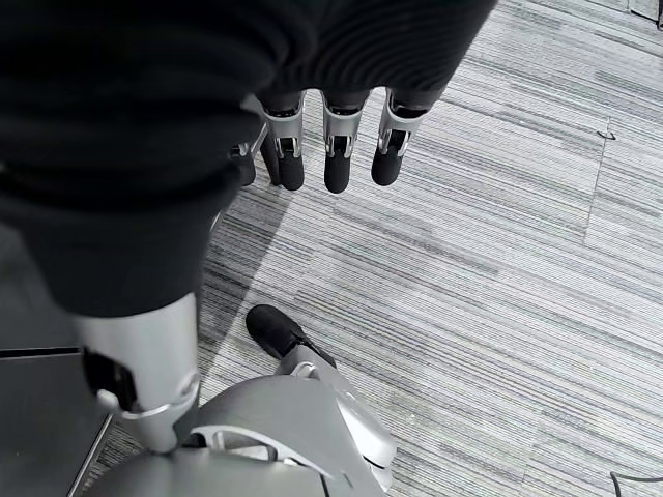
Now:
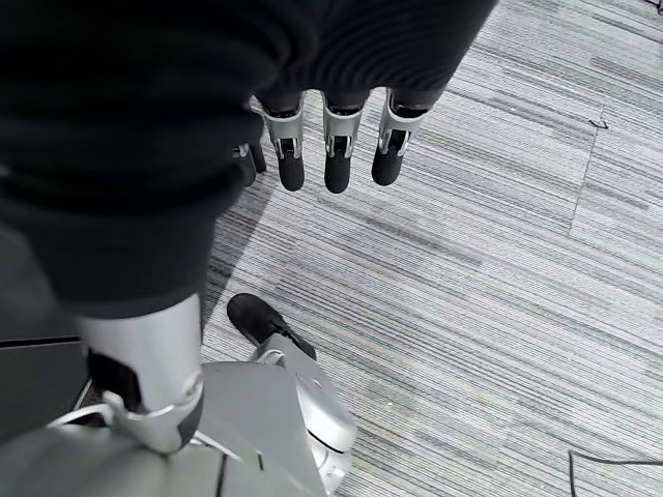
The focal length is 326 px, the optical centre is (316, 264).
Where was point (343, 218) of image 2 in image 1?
[359, 229]
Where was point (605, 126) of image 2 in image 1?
[613, 137]
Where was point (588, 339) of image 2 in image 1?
[610, 347]
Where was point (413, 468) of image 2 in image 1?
[439, 482]
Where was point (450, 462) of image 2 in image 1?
[476, 476]
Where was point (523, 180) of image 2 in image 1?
[536, 190]
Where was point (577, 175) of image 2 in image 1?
[588, 184]
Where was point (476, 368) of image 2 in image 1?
[498, 378]
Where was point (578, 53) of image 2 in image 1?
[582, 67]
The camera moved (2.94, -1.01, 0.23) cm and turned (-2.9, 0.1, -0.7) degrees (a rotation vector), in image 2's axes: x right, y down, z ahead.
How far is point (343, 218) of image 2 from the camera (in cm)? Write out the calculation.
Match in image 1: (359, 229)
Lens distortion: small
Without the rotation = (359, 229) rotated by (2.9, -0.1, 0.7) degrees = (359, 213)
Parallax in x = 359 - 343 = 16 px
Pixels from centre = 359 - 316 = 43 px
Depth = (focal length · move right - pixels from centre · move ahead) / parallax = (326 · 2.94 - 43 · 0.23) / 16 = (958.44 - 9.89) / 16 = 948.55 / 16 = 59.3 cm
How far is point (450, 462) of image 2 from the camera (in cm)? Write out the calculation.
Match in image 1: (476, 476)
Lens distortion: small
Without the rotation = (476, 476) rotated by (2.9, -0.1, 0.7) degrees = (468, 455)
Parallax in x = 468 - 450 = 18 px
Pixels from centre = 468 - 316 = 152 px
Depth = (focal length · move right - pixels from centre · move ahead) / parallax = (326 · 2.94 - 152 · 0.23) / 18 = (958.44 - 34.96) / 18 = 923.48 / 18 = 51.3 cm
